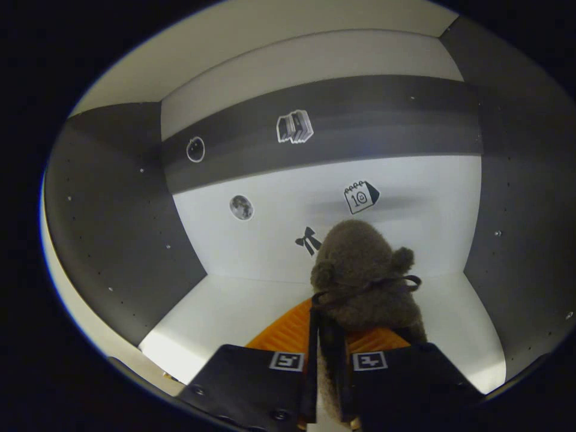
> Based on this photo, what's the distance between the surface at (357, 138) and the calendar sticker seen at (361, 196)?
7.8 cm
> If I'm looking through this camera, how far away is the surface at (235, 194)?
27.2 cm
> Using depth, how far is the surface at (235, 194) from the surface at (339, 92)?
21.0 cm
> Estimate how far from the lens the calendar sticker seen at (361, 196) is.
21.2 cm
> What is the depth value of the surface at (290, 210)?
25.2 cm
